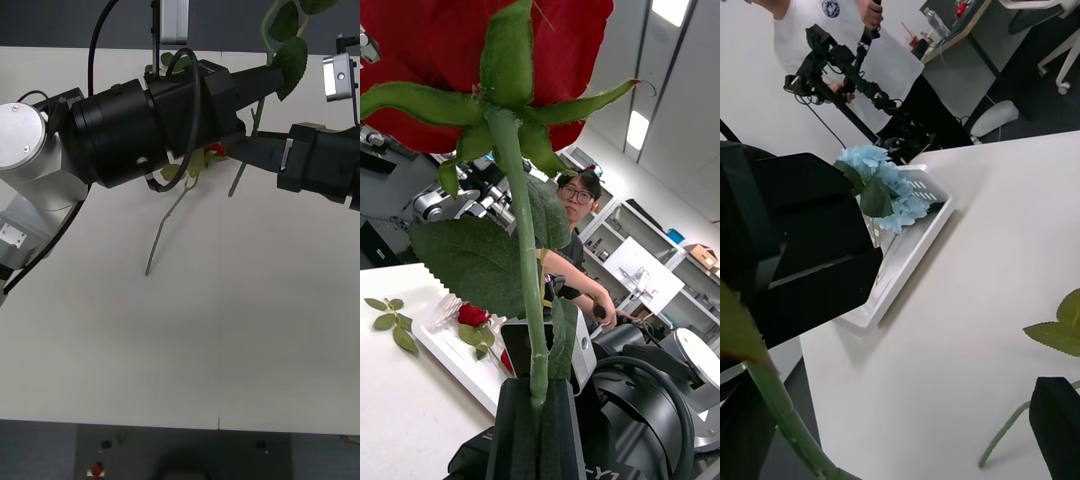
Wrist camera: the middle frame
> Which one is closer up, the point at 472,409 or the point at 607,200?
The point at 472,409
> Which one is closer up, the point at 634,76 or the point at 631,138?
The point at 634,76
> Which one is closer up, the point at 589,233 or the point at 654,452?
The point at 654,452
> Is it more than 200 cm from the camera to the point at 688,300?
Yes
> What distance separates the point at 634,76 from the point at 607,200?
248 cm
